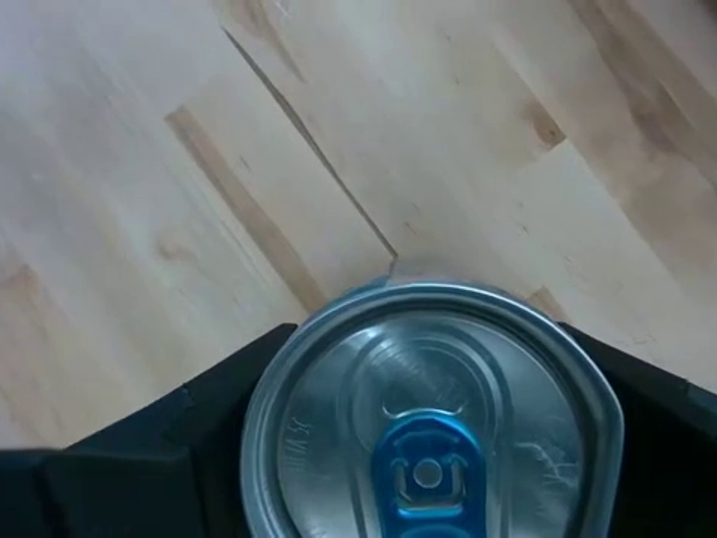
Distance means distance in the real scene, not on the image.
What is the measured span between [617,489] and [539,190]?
5.58 inches

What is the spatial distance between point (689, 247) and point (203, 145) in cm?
20.9

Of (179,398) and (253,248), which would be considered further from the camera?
(253,248)

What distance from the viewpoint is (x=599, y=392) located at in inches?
3.17

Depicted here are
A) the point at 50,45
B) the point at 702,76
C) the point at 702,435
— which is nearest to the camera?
the point at 702,435

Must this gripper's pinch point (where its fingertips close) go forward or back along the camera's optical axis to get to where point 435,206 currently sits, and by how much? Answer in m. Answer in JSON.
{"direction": "forward", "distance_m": 0.093}

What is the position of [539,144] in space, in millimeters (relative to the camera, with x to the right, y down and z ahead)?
(75, -52, 197)

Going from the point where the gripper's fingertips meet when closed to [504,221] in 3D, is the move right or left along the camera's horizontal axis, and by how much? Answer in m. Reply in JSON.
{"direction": "right", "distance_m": 0.044}

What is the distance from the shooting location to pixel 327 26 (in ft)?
0.67

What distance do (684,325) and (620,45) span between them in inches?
4.67

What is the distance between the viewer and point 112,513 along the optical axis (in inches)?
1.77

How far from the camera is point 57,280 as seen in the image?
219 millimetres

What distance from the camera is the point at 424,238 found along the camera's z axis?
7.97 inches

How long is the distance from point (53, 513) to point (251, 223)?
17.7 centimetres

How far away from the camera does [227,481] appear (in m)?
0.07

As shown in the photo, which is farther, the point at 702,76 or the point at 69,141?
the point at 69,141

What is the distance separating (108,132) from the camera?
0.21 metres

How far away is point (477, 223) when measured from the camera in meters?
0.20

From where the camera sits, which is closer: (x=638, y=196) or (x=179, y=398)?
(x=179, y=398)

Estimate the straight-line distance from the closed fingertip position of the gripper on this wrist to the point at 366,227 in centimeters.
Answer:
10.3

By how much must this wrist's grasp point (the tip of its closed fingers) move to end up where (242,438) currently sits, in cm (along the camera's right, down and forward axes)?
(-3.4, 0.8, -3.3)

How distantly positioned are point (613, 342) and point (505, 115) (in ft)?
0.34

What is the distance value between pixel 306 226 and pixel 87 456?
0.554ft

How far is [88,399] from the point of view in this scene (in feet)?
0.72

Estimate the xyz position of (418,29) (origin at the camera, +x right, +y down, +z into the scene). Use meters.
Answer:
(0.025, -0.100, 0.200)

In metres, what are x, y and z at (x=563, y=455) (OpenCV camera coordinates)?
(0.035, 0.031, 0.080)

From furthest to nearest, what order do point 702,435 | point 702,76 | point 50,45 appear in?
point 50,45 > point 702,76 > point 702,435
